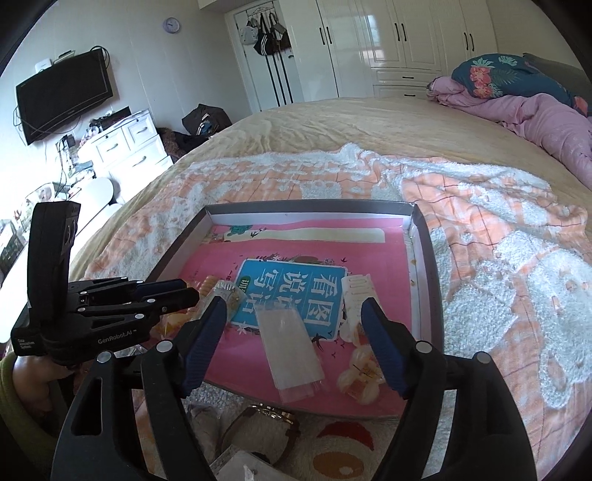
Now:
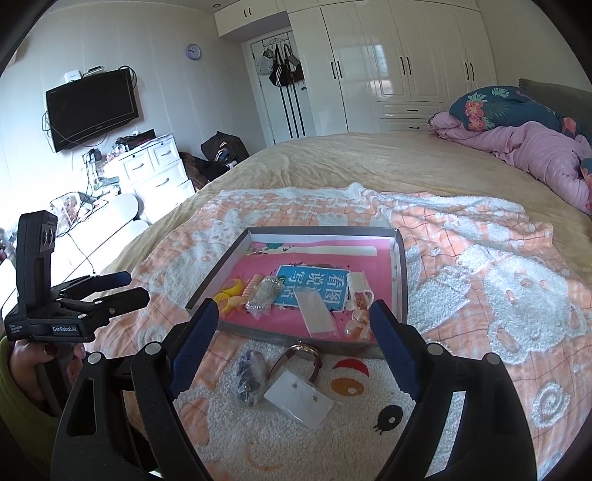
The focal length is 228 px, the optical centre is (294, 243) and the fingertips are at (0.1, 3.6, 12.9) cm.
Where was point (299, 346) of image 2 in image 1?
[261, 409]
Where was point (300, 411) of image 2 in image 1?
out of view
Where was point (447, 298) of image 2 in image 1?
[491, 315]
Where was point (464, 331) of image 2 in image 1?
[512, 369]
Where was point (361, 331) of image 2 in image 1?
[366, 387]
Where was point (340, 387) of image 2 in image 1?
[328, 465]
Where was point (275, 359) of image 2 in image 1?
[230, 416]
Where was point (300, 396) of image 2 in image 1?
out of view
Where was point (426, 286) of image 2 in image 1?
[462, 295]
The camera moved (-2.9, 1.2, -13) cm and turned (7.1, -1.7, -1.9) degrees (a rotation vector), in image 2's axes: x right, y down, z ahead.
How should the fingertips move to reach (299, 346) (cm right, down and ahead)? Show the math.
Match in image 1: (261, 409)
Lens distortion: too large to triangulate
Depth ≈ 24.3 cm
Right of the camera ≈ 0.7 cm
Down from the camera ≈ 11.9 cm
From the fingertips = (right, down, depth) - fingertips = (0.7, 11.9, 24.3) - (0.1, 3.6, 12.9) = (0.6, 8.3, 11.4) cm
Between the fingers? no
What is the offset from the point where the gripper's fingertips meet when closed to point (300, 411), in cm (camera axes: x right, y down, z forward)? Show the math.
Match in image 1: out of view, so can't triangulate
Depth ≈ 17.8 cm
Right of the camera ≈ 0.6 cm
Down from the camera ≈ 16.5 cm
From the fingertips = (right, down, depth) - fingertips = (0.6, 16.5, 17.8) - (0.1, 3.6, 12.9) = (0.5, 12.9, 4.9) cm
Between the fingers? no
